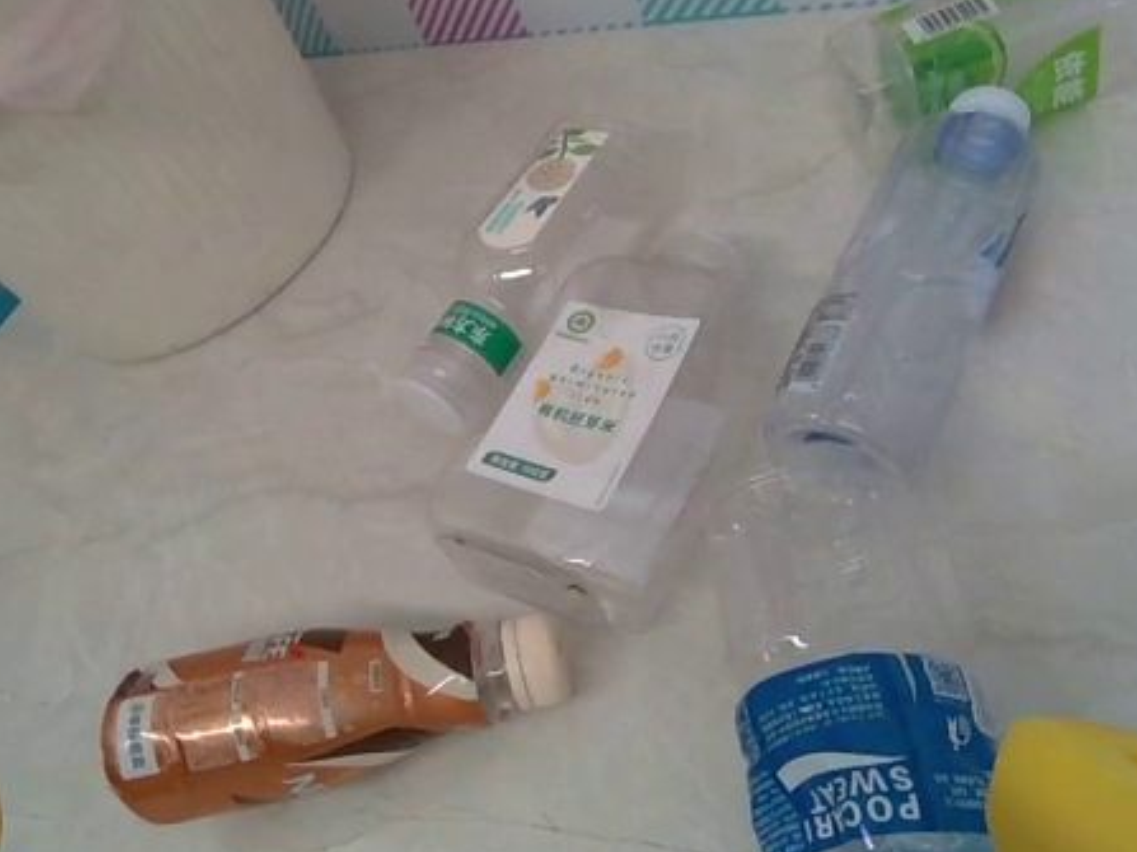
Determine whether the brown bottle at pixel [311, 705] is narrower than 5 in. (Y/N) Y
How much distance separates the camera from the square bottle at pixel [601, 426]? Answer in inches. Looks like 14.3 in.
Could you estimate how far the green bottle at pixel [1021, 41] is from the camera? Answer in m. It's 0.399 m away.
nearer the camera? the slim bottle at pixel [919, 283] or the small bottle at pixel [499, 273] The slim bottle sits closer.
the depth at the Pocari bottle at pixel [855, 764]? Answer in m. The depth is 0.247 m.
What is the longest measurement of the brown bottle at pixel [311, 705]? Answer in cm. Somewhere around 16.3 cm.
